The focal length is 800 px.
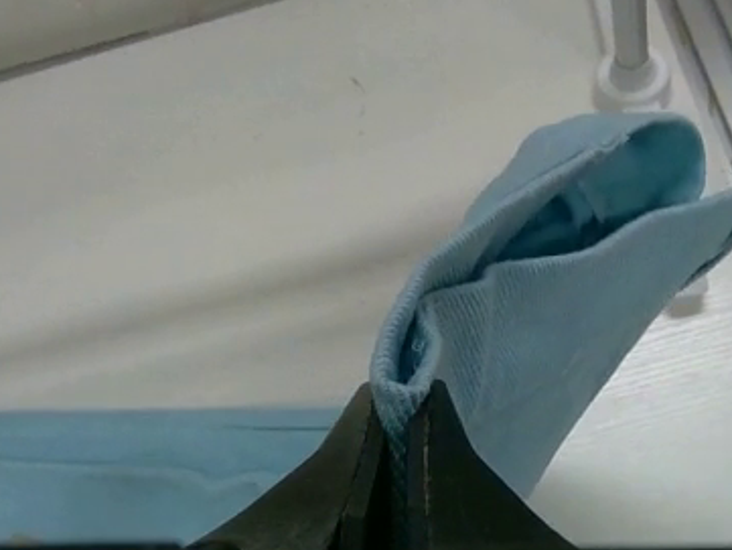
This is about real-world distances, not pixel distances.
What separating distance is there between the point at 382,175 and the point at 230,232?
13.2 centimetres

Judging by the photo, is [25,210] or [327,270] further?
[25,210]

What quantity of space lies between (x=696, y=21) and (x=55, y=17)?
0.575 meters

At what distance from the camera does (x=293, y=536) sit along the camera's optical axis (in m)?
0.079

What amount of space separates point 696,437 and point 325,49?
1.478ft

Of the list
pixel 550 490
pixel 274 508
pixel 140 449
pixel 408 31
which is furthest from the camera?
pixel 408 31

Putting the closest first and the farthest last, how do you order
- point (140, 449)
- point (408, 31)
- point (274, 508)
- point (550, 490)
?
1. point (274, 508)
2. point (550, 490)
3. point (140, 449)
4. point (408, 31)

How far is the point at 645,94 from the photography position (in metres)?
0.593

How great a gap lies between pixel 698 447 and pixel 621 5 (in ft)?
0.979

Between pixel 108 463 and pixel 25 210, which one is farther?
pixel 25 210

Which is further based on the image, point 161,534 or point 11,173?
point 11,173

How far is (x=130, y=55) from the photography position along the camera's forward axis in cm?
78.0

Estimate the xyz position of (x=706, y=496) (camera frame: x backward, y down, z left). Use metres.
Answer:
(-0.489, 0.141, -0.217)

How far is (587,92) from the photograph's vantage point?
24.94 inches

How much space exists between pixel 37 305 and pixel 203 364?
167 mm

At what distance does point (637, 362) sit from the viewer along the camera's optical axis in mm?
534

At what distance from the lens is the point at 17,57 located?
80.7 cm

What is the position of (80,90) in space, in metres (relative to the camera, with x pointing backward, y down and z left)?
(-0.777, -0.172, 0.266)

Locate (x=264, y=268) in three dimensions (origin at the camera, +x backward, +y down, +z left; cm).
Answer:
(-64.3, -0.4, 7.9)

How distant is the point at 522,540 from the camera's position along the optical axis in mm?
76

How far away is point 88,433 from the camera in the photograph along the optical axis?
61.7 cm

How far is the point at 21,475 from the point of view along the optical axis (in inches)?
24.27

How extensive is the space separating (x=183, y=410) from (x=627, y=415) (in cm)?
32.2
